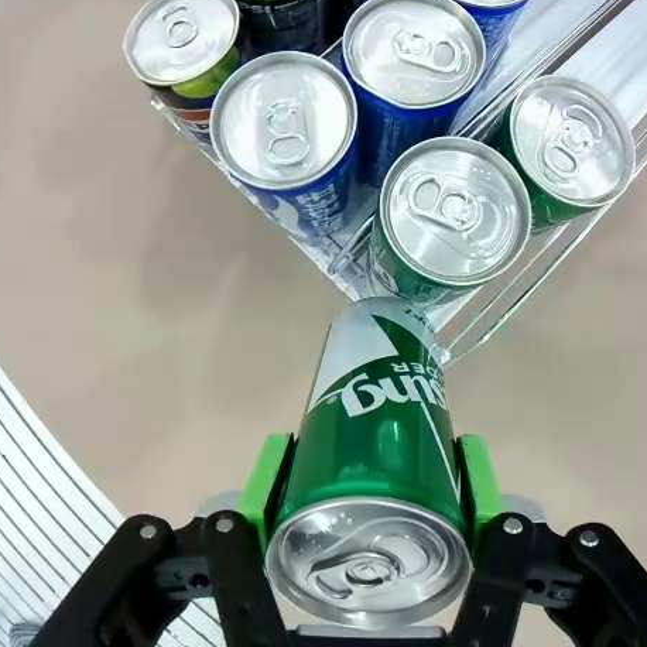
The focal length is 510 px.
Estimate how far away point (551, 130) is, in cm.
16.6
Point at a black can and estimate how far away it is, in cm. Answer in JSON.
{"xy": [283, 3], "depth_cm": 18.4}
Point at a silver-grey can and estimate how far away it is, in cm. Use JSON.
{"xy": [452, 226], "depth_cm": 16.4}
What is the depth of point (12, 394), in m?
0.448
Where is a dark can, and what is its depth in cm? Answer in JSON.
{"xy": [414, 47], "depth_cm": 16.4}
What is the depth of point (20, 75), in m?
0.303
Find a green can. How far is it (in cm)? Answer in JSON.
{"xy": [367, 547], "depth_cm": 10.3}
